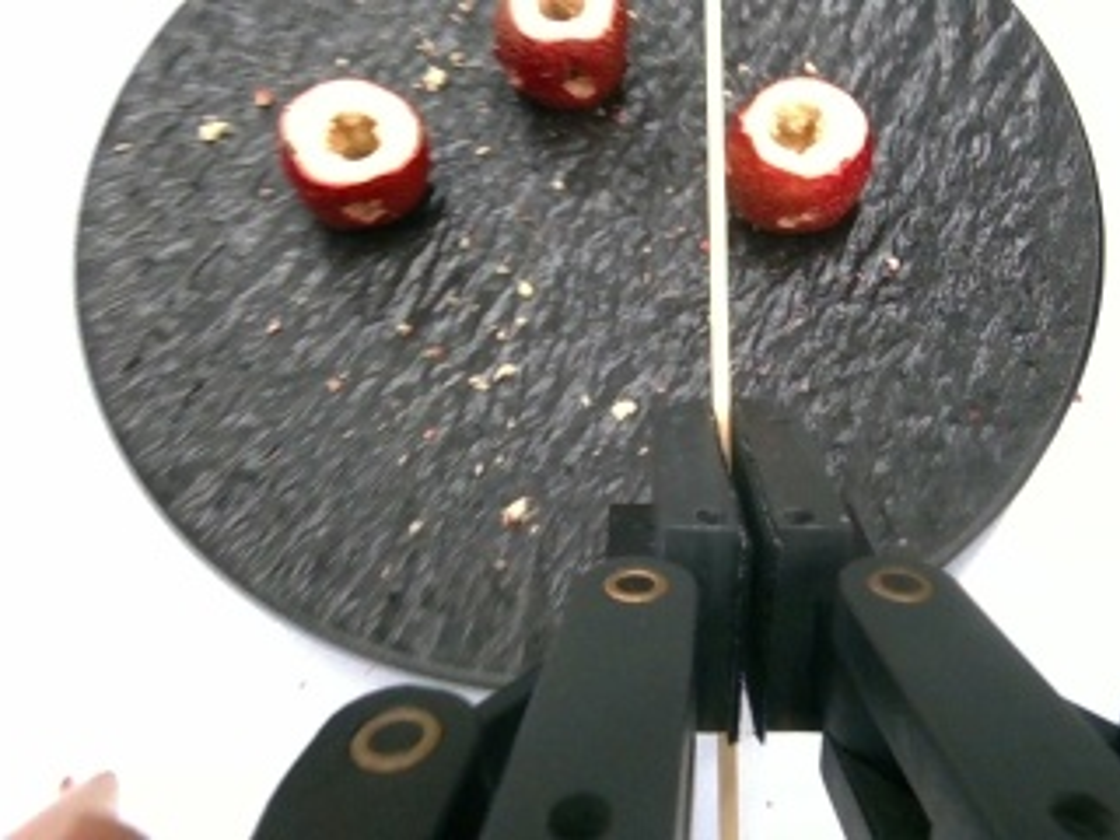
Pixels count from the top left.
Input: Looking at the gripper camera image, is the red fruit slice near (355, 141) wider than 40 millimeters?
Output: no
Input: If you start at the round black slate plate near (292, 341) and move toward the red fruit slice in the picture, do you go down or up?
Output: up
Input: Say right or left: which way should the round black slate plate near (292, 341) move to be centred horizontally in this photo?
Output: right
